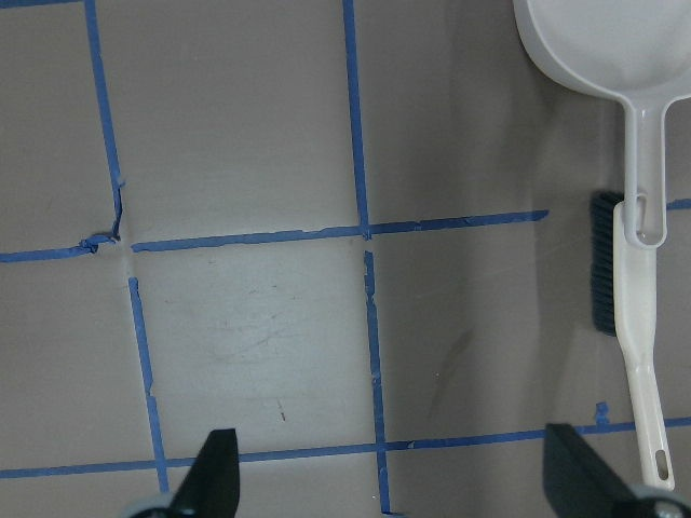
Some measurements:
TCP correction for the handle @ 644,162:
Right: 9 inches / up: 4 inches.
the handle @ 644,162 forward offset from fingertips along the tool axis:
11 inches.
